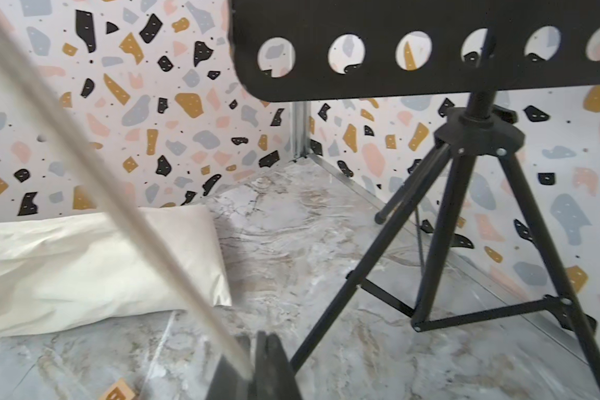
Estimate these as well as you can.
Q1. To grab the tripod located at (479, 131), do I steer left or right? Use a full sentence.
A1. To reach the tripod located at (479, 131), the hand has to go right.

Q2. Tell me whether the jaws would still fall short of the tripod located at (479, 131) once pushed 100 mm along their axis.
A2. Yep.

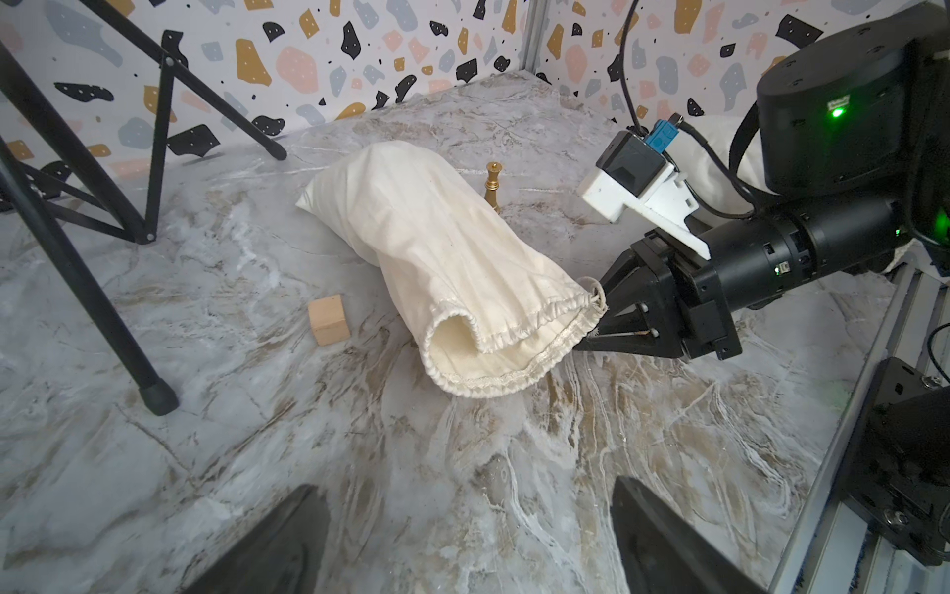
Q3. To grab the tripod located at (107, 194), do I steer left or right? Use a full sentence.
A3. To reach the tripod located at (107, 194), the hand has to go left.

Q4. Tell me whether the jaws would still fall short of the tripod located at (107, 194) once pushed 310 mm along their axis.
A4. Nope.

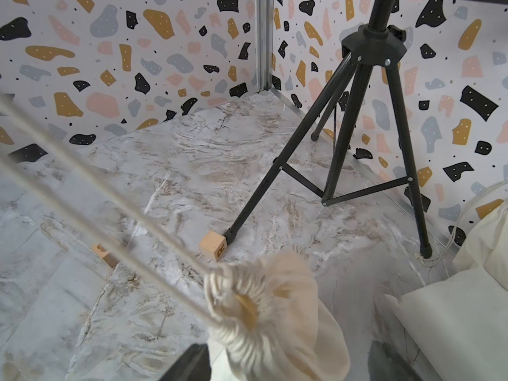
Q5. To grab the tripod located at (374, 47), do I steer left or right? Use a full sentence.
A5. To reach the tripod located at (374, 47), the hand has to go right.

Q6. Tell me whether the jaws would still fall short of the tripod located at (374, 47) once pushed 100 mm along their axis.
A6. Yep.

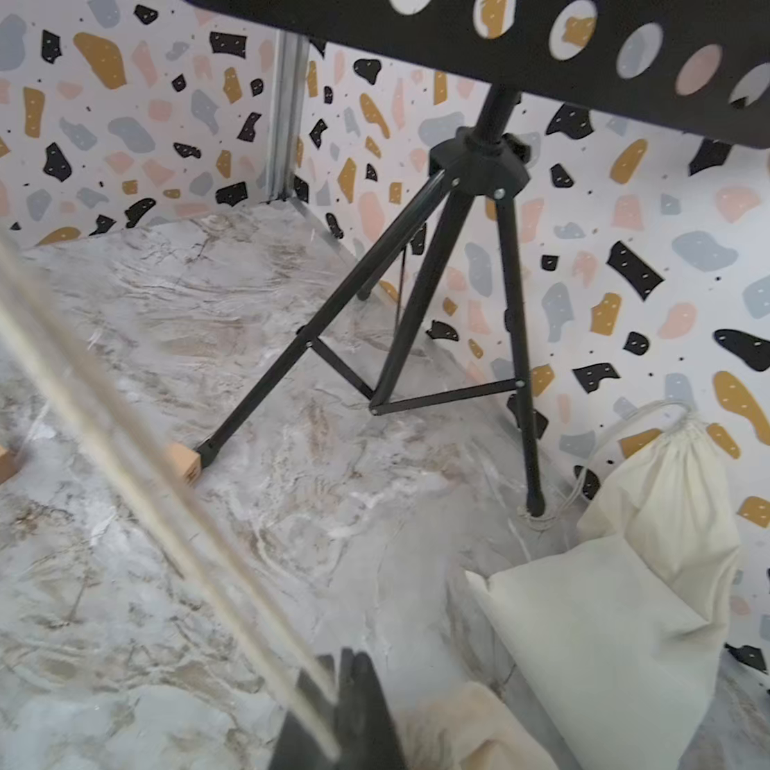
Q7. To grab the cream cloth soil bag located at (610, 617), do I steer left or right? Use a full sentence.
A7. To reach the cream cloth soil bag located at (610, 617), the hand has to go right.

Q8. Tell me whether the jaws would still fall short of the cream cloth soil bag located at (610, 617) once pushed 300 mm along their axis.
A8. Nope.

